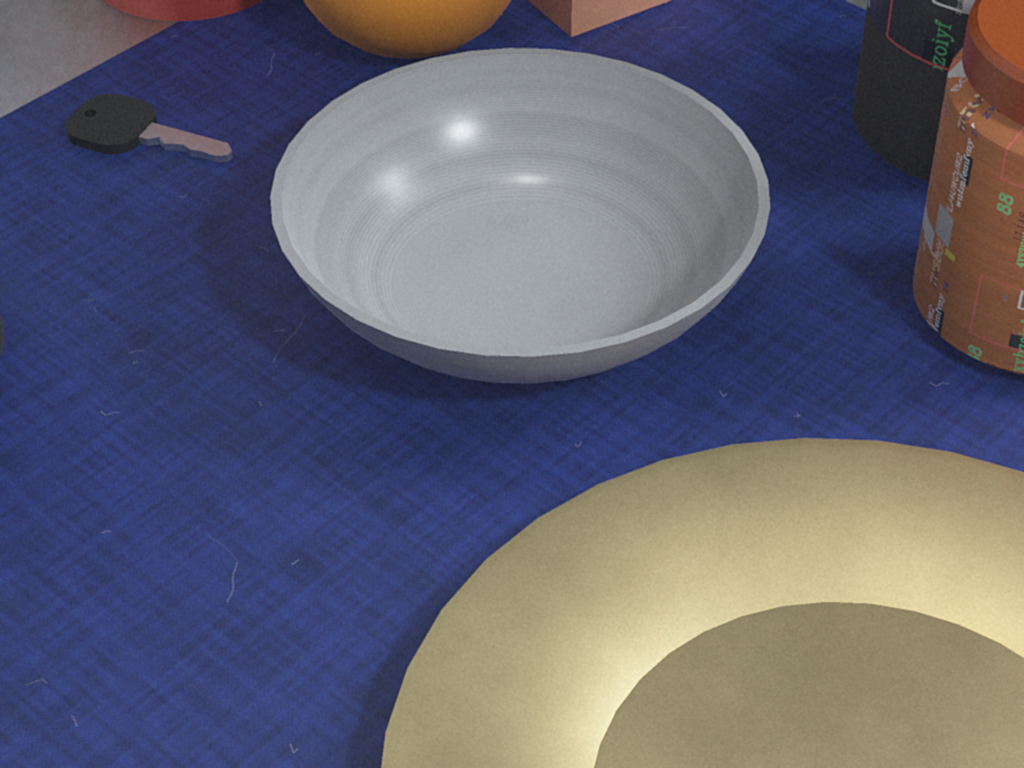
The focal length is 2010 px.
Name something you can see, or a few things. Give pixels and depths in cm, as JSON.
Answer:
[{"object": "bowl", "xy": [520, 212], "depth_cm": 59.4}]

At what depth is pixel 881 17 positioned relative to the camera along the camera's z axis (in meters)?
0.595

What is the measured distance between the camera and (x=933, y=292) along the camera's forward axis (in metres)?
0.547

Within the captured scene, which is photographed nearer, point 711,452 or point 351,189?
point 711,452

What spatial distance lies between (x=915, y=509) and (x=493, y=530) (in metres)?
0.105

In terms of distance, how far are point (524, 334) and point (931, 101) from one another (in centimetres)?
14.3

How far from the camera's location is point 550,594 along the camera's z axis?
0.476 m

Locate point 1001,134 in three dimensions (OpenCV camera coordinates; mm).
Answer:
(121, -62, 500)

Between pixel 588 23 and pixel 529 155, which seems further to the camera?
pixel 588 23

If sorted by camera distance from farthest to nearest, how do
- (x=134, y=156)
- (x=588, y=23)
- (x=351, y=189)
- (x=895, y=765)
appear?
1. (x=588, y=23)
2. (x=134, y=156)
3. (x=351, y=189)
4. (x=895, y=765)

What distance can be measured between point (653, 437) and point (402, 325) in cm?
7.8

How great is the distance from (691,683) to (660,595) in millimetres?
24

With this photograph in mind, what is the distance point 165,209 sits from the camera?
603 mm

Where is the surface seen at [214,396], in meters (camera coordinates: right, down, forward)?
(-0.080, 0.003, 0.543)

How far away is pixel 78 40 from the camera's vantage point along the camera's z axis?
26.35 inches

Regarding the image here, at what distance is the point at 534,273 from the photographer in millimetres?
574

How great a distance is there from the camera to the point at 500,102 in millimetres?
600

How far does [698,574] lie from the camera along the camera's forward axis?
48.4cm
